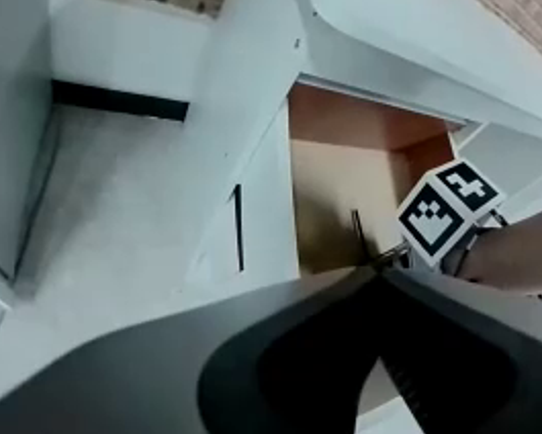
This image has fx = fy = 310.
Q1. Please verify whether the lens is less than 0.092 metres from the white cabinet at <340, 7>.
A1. no

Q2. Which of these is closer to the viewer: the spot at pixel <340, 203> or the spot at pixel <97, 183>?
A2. spot at pixel <340, 203>

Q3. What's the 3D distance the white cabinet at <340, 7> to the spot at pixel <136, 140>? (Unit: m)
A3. 0.903

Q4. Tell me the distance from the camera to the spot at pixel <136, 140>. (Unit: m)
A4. 0.927

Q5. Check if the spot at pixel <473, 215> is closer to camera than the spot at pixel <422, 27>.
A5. no

